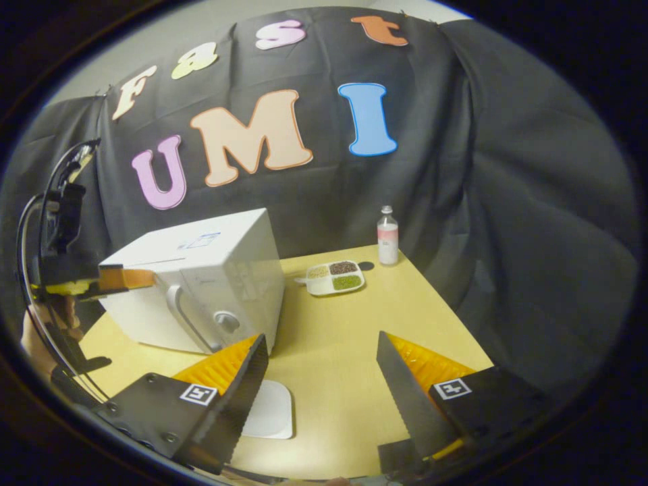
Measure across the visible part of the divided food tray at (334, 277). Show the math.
True span ≈ 17.7 cm
Edge pixels: (301, 283), (361, 273)
Apparent span = √((361 - 301)² + (283 - 273)²) = 61 px
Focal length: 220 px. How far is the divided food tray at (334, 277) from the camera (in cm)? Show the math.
Depth = focal length · true span / apparent span = 220 · 17.7 / 61 = 63.8 cm
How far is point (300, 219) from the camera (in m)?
0.722
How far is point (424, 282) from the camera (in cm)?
51.3
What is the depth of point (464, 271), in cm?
77.0
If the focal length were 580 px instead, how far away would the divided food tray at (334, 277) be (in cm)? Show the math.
Depth = focal length · true span / apparent span = 580 · 17.7 / 61 = 168.3 cm
